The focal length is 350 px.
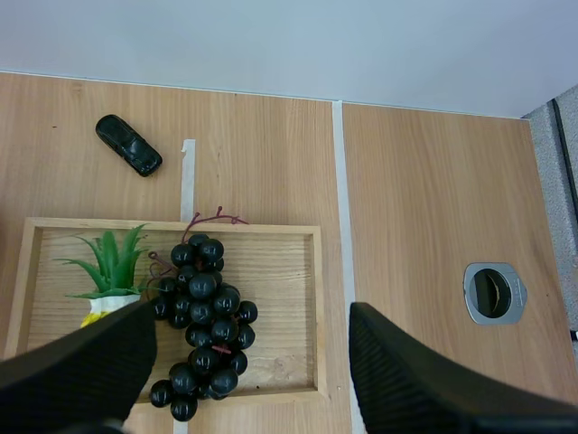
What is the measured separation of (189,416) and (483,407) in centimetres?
27.4

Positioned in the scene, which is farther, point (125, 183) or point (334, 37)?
point (125, 183)

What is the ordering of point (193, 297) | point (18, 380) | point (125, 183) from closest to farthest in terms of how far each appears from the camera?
1. point (18, 380)
2. point (193, 297)
3. point (125, 183)

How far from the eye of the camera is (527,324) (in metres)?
0.396

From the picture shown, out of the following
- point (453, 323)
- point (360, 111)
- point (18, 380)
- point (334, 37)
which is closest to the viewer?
point (18, 380)

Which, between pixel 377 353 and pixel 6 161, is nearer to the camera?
pixel 377 353

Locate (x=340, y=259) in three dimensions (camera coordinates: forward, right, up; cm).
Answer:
(36.9, 5.2, -4.1)

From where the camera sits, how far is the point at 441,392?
0.198 ft

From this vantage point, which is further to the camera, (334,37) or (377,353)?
(334,37)

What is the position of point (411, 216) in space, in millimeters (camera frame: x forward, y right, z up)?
(395, 136, 5)

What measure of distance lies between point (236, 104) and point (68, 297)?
0.249 meters

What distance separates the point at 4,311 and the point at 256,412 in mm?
239

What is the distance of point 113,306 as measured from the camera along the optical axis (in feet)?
0.870

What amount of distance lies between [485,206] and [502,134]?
0.105 m

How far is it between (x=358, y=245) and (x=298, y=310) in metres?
0.096

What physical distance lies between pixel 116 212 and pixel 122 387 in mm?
273

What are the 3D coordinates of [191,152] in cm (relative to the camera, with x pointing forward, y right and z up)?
(36.1, -10.4, 7.0)

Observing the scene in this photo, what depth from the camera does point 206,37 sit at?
0.301 m

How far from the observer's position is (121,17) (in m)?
0.276

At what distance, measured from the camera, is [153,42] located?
30.6cm

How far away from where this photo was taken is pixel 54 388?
0.070m

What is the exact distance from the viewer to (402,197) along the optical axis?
398 millimetres

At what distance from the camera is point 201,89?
14.91 inches
